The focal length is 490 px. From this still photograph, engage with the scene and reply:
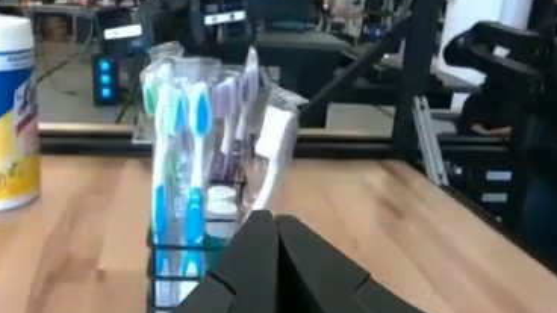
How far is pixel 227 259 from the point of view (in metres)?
0.082

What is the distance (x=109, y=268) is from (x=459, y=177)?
0.627 metres

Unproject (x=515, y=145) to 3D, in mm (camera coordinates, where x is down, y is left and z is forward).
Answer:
(-19, -400, 876)

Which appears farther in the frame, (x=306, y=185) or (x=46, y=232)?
(x=306, y=185)

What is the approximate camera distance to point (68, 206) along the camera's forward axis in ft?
1.693

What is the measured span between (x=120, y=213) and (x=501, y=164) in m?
0.653

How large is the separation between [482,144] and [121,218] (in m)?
0.619

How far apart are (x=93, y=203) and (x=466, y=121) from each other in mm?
665

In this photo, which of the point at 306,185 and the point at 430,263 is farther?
the point at 306,185

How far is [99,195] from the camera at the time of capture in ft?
1.795

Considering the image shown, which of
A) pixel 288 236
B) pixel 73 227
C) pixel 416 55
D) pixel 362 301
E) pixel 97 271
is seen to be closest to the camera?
pixel 362 301

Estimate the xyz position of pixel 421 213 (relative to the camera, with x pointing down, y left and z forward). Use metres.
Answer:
(0.067, -0.166, 0.596)

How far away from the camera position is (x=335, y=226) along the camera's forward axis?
1.782 ft

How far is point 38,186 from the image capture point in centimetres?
53.0

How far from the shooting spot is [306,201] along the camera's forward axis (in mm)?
595

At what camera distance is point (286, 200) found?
1.945ft

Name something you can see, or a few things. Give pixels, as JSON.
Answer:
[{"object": "station", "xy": [194, 198]}]

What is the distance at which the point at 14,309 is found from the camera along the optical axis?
1.172ft
